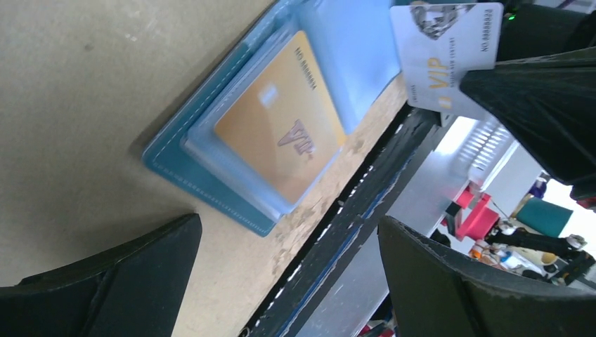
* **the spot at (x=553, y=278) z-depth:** 32 inches
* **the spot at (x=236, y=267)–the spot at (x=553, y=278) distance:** 39 inches
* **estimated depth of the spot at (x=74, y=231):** 4 inches
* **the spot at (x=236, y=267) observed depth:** 8 inches
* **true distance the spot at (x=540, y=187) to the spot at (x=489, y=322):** 112 inches
